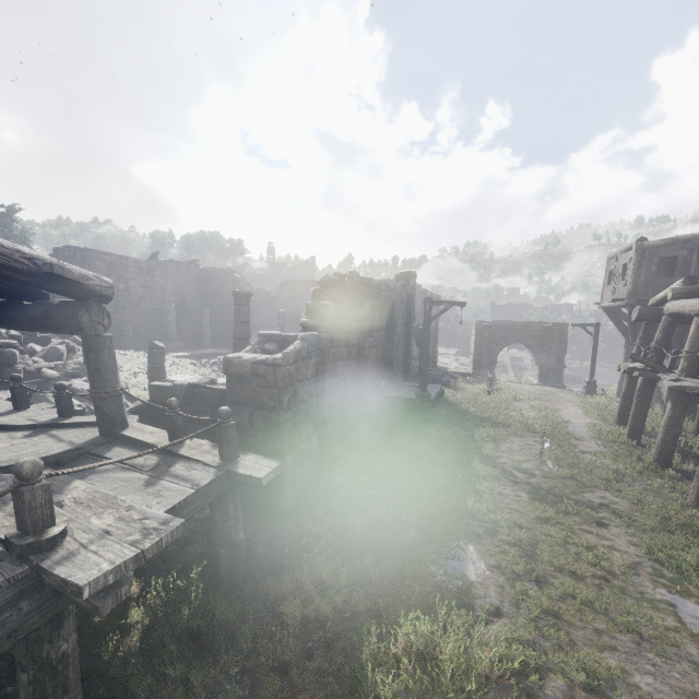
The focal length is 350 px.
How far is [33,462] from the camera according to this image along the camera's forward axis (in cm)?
307

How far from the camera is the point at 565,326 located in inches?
1193

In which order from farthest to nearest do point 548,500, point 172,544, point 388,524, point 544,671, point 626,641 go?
point 548,500
point 388,524
point 172,544
point 626,641
point 544,671

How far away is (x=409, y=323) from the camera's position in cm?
1988

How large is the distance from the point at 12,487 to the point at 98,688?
2610mm

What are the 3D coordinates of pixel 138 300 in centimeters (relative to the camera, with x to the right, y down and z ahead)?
(-1555, -358, 2572)

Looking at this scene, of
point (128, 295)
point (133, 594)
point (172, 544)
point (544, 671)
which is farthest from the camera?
point (128, 295)

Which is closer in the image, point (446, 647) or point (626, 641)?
point (446, 647)

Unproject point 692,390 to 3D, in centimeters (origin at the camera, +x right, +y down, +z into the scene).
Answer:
(812, 97, 826)

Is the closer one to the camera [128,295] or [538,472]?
[538,472]

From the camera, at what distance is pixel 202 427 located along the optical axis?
7824 mm

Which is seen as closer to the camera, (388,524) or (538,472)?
(388,524)

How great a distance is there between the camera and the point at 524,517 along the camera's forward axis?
699 cm

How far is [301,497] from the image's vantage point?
759cm

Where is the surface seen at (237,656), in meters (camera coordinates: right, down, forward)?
(-1.30, 3.58, 4.07)

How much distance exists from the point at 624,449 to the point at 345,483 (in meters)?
8.85

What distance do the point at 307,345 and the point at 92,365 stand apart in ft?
12.2

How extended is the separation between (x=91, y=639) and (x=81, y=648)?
11 centimetres

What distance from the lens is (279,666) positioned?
4059 mm

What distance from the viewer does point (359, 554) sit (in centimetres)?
598

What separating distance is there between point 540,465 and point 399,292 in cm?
1002

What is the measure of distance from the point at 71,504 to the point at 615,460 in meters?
12.5

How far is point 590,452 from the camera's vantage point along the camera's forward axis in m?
10.4
